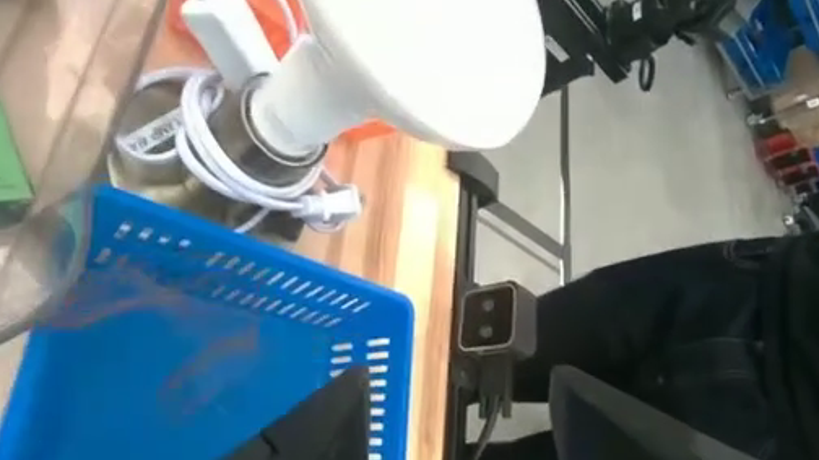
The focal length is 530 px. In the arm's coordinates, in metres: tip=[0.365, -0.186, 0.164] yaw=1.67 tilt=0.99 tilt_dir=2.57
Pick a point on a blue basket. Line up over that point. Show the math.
Blue basket: pixel (140, 423)
Going straight down, the gripper lands at: (170, 444)
Gap right in the image ≈ -0.014 m
Gap up in the image ≈ 0.007 m
Image right, in the arm's axes = (cos(yaw), sin(yaw)) = (cos(1.67), sin(1.67)) = (-0.099, 0.995)
Image up, in the arm's axes = (-sin(yaw), cos(yaw)) = (-0.995, -0.099)
Move = gap right × image right + gap up × image up = -0.014 × (-0.099, 0.995) + 0.007 × (-0.995, -0.099) = (-0.006, -0.015) m
Goal = tip + move = (0.365, -0.186) + (-0.006, -0.015) = (0.359, -0.201) m
Length of the move = √((-0.006)² + (-0.015)²) = 0.016 m
Lined up before moving (within 0.02 m)? 0.016 < 0.02, so yes
